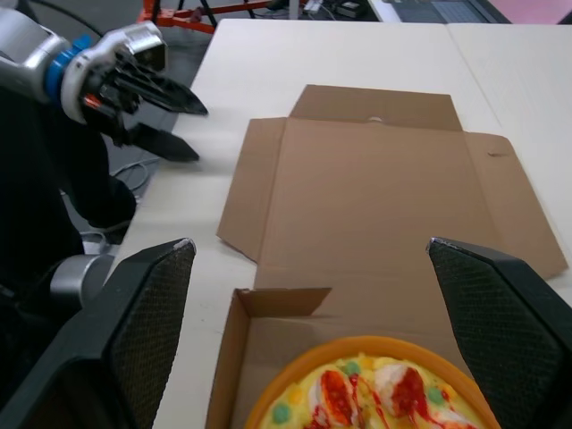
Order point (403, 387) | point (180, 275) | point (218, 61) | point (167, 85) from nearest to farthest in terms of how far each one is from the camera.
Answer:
point (180, 275)
point (403, 387)
point (167, 85)
point (218, 61)

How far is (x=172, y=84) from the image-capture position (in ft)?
1.10

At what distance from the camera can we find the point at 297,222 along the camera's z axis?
33.2 cm

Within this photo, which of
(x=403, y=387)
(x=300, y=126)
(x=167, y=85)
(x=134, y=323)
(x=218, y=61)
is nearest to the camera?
(x=134, y=323)

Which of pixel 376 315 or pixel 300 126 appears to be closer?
pixel 376 315

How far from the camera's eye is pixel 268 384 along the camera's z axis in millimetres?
237

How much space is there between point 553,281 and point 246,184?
28.5cm

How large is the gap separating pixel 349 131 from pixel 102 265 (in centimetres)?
30.5

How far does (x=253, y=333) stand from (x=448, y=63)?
1.641 feet

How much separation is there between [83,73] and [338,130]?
266 mm

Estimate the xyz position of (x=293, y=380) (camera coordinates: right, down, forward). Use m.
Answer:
(0.004, 0.108, 0.230)

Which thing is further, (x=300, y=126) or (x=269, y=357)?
(x=300, y=126)

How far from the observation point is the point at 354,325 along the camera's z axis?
0.27 meters

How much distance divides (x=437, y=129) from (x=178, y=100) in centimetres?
29.8

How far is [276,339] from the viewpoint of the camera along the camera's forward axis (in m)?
0.26

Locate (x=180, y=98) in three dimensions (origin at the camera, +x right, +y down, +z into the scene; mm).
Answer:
(-104, -113, 338)

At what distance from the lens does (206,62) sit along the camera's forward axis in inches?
21.26

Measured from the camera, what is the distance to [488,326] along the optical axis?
0.246 feet

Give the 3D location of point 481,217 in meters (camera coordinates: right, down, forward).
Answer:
(0.185, 0.002, 0.334)

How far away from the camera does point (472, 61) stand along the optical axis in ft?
1.77

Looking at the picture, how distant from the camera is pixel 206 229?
32.8 centimetres
